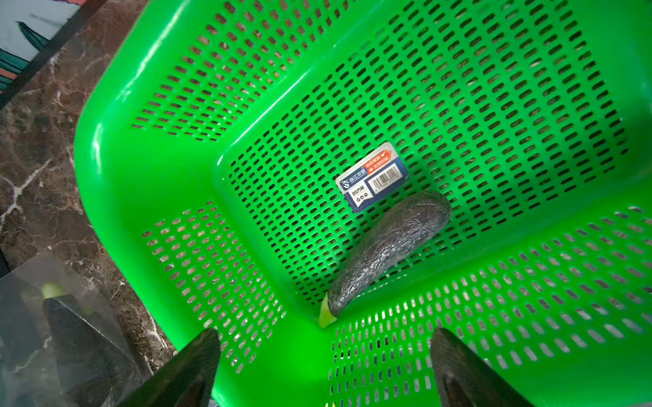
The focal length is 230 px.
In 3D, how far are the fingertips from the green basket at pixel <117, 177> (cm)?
I'd put it at 17.3 centimetres.
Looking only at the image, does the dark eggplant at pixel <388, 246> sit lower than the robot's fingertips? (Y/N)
N.
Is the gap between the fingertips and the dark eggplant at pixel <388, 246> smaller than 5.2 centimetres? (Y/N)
N
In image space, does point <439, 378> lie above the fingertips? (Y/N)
N.
